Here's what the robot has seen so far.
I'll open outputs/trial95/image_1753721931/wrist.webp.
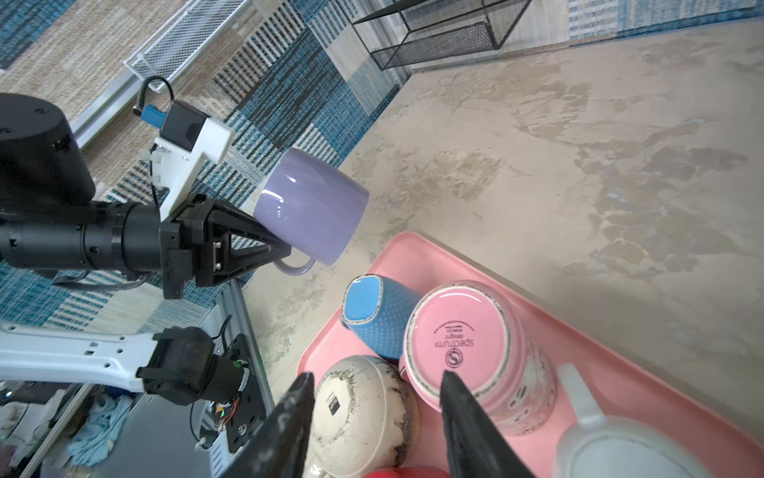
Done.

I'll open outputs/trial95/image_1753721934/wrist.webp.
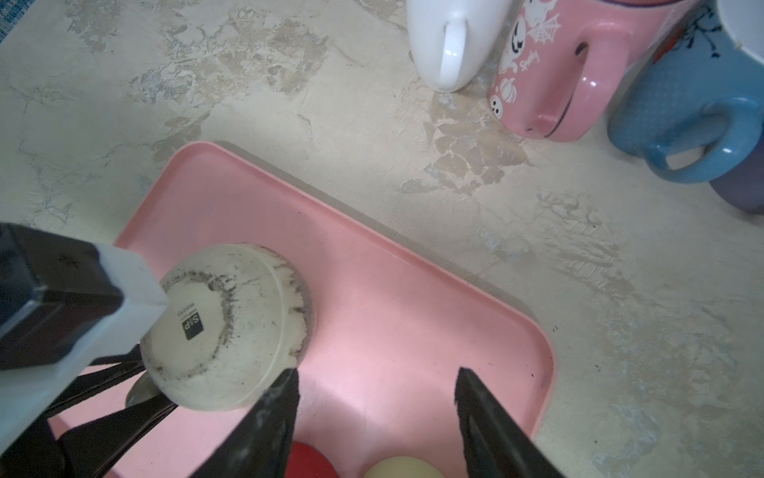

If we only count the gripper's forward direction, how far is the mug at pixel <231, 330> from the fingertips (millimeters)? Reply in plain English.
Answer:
Counting only the direction the gripper points, the mug at pixel <231, 330> is ahead of the jaw tips by 46 mm.
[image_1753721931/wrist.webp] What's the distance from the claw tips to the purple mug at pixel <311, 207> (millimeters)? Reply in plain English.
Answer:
The purple mug at pixel <311, 207> is located 177 mm from the end effector's fingertips.
